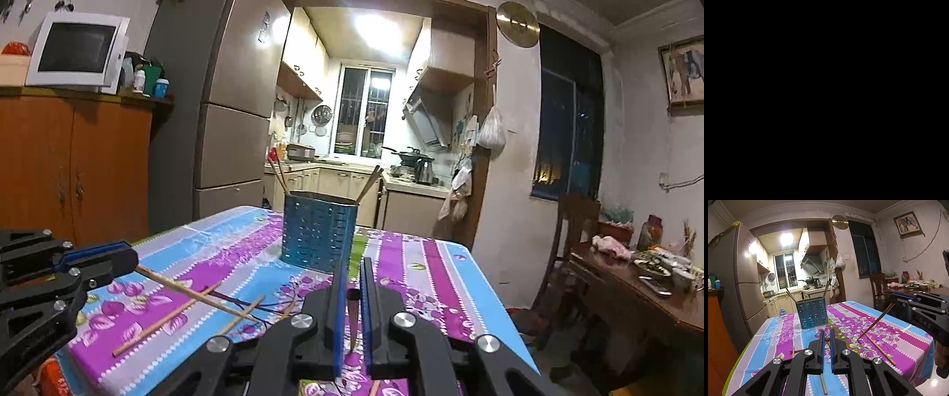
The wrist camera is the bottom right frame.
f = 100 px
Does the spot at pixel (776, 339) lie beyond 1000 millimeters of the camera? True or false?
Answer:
False
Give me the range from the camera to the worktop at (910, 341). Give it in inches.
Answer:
Roughly 9.9 inches
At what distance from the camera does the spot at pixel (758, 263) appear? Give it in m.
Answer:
Roughly 1.854 meters
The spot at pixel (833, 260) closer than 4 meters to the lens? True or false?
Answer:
True
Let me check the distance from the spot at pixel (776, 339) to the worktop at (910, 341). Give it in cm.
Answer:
Roughly 57.0 centimeters
